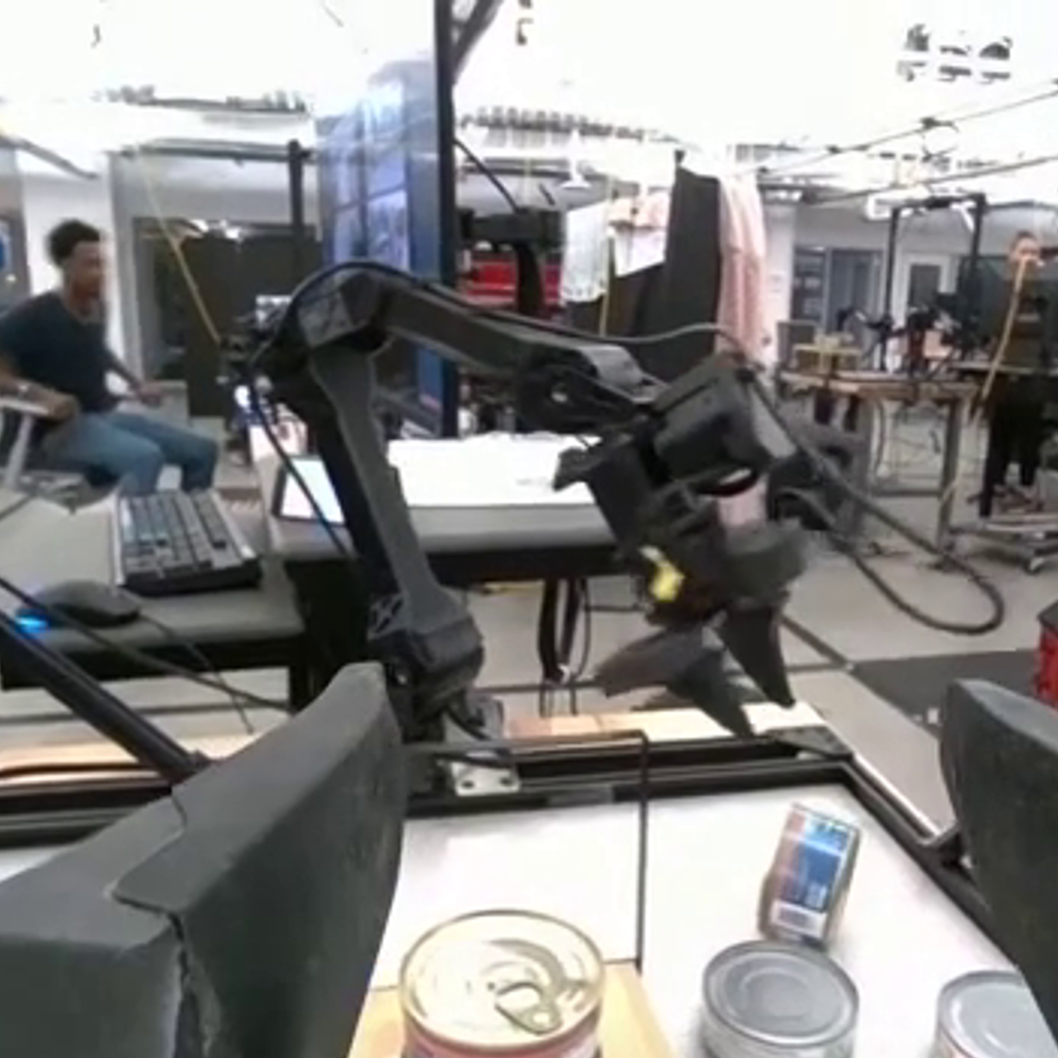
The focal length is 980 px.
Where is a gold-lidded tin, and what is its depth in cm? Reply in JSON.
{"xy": [504, 966], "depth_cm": 41.0}
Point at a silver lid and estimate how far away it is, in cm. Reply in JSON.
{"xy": [779, 993], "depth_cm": 54.3}
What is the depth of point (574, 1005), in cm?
38.7
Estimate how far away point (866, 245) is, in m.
5.259
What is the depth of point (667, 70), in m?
4.901
